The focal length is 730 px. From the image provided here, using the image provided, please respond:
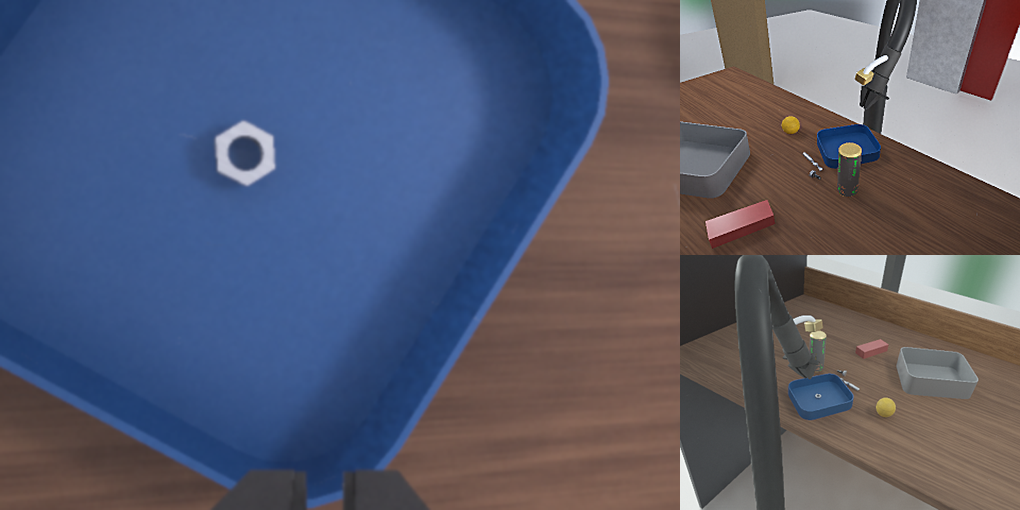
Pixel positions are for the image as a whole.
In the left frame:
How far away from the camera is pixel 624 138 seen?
0.250 metres

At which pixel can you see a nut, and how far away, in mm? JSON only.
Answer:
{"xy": [258, 138], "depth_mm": 214}

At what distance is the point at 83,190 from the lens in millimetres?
213

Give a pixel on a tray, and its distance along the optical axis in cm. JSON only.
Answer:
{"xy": [188, 37], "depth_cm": 21.6}

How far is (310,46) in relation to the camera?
0.223 metres

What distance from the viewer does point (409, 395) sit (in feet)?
0.709

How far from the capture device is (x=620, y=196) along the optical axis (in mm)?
251

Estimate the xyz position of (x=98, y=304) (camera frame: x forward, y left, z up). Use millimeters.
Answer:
(216, 69, -14)

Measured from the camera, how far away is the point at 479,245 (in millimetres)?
236

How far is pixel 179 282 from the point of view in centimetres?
22.1

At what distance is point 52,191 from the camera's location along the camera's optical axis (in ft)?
0.695
